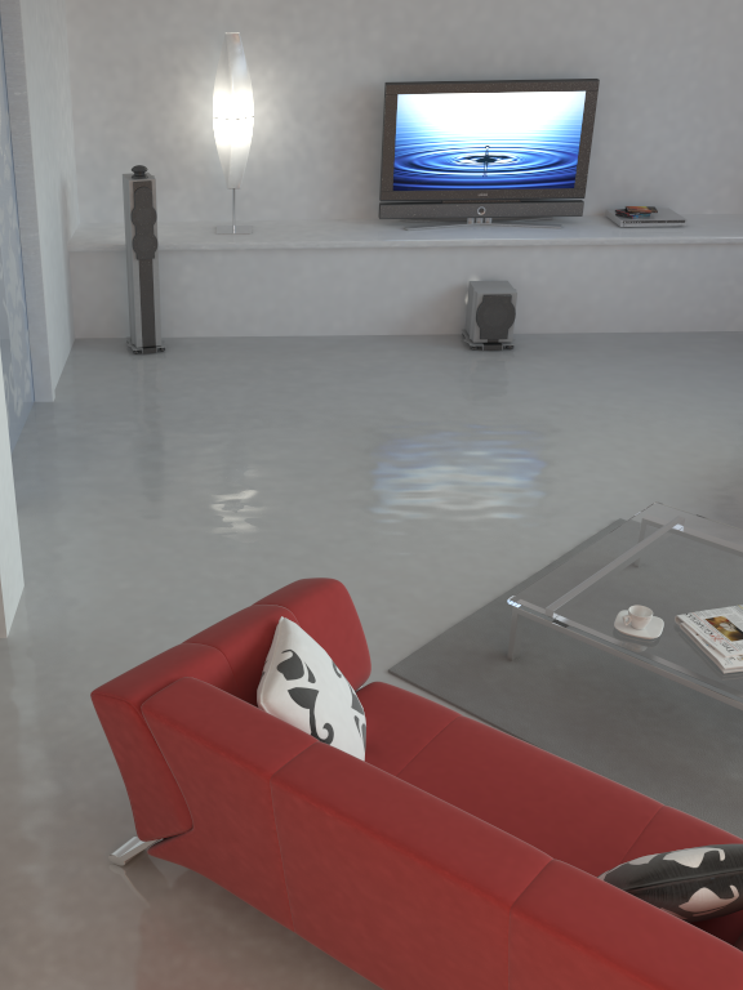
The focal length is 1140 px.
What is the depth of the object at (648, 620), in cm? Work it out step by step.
Edge pixels: (614, 624), (664, 624)
True size ~ 17.0 cm
Size in pixels = 664 - 614 = 50 px
Distance from the camera = focal length * true size / size in pixels = 1140 * 17.0 / 50 = 387.6 cm
